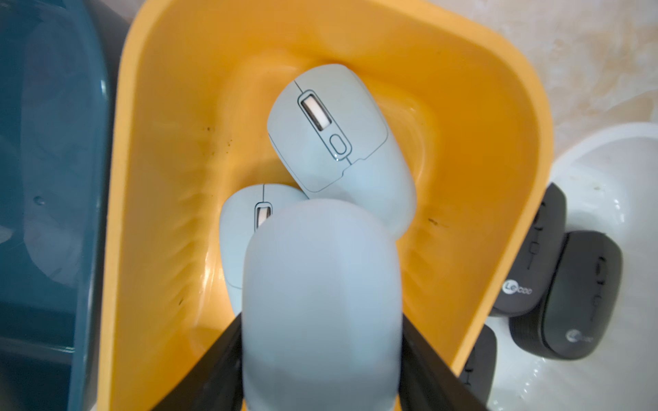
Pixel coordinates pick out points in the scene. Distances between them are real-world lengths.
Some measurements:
Say how far pixel (288, 112) is from pixel (99, 38).
7.0 cm

yellow bin visible? Return a boolean.
true

Length of the straight line joining pixel (480, 236) and pixel (185, 54)?
15.1 cm

